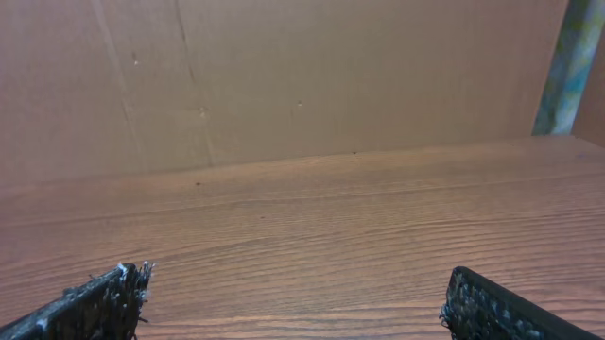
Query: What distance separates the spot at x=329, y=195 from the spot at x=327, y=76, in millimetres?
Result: approx. 231 millimetres
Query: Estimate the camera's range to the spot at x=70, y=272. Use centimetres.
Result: approx. 38.5 centimetres
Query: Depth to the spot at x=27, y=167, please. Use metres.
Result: approx. 0.640 metres
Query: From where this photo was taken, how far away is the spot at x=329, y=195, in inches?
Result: approx. 19.2 inches
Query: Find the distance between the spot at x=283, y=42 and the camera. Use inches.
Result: approx. 21.5 inches
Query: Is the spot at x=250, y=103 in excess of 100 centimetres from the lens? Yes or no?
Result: no
